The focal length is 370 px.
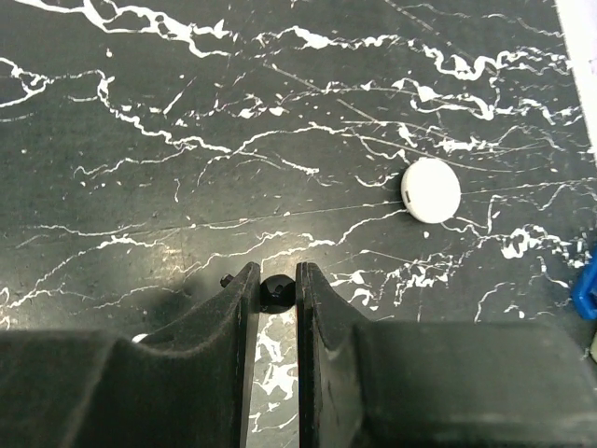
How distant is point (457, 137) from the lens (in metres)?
0.319

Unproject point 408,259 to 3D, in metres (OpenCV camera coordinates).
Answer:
(0.081, 0.023, 0.274)

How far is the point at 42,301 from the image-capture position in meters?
0.172

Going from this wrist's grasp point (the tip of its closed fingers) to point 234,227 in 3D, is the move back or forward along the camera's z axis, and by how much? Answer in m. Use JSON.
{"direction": "forward", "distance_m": 0.070}

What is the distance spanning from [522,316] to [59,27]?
396mm

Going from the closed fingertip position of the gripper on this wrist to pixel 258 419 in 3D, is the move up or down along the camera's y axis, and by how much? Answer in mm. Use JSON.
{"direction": "down", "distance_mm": 93}

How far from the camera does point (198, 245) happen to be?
0.683ft

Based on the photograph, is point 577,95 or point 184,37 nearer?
point 184,37

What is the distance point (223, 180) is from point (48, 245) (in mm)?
95

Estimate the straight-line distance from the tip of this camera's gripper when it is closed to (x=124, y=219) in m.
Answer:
0.097

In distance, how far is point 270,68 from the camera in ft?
0.808

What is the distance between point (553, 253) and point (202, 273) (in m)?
0.339

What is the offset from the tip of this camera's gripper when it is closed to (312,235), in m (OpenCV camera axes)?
(0.016, -0.011, 0.092)

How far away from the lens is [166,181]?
206 millimetres

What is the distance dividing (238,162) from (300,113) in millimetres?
60

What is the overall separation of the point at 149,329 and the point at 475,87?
341mm

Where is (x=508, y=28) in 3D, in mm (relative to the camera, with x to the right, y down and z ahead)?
(221, -210, 382)

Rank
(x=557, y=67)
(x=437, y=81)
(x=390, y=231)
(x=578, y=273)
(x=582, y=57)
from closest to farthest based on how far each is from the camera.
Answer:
(x=390, y=231) < (x=437, y=81) < (x=578, y=273) < (x=557, y=67) < (x=582, y=57)

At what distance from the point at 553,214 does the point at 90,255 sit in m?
0.406

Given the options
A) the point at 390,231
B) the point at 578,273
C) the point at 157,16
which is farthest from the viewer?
the point at 578,273

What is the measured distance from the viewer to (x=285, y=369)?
0.219m

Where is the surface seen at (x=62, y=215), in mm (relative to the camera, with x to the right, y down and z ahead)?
(-118, -6, 181)

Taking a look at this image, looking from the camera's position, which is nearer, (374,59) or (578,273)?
(374,59)

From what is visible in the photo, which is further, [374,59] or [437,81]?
[437,81]

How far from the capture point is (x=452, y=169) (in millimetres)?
310

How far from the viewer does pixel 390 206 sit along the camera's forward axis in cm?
27.4

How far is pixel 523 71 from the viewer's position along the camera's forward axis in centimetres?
38.2
